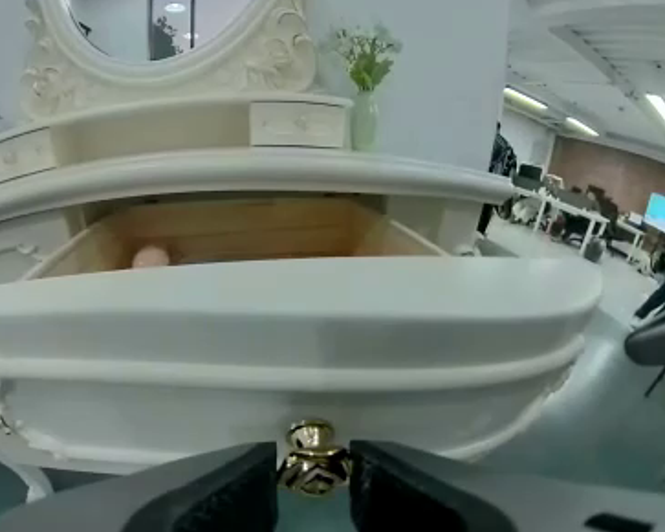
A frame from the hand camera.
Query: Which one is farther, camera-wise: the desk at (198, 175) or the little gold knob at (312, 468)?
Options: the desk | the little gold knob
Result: the desk
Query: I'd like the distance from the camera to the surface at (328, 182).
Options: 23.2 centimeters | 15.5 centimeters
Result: 23.2 centimeters
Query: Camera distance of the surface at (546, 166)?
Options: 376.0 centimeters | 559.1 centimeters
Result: 559.1 centimeters
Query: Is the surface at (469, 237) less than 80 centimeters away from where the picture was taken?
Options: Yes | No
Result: Yes
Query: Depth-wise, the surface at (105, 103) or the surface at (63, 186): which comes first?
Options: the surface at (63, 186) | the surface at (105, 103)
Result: the surface at (63, 186)
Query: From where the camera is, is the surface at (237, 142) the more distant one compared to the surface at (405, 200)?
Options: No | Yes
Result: Yes
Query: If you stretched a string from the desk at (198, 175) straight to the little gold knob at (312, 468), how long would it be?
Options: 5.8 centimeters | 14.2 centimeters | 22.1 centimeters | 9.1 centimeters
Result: 22.1 centimeters
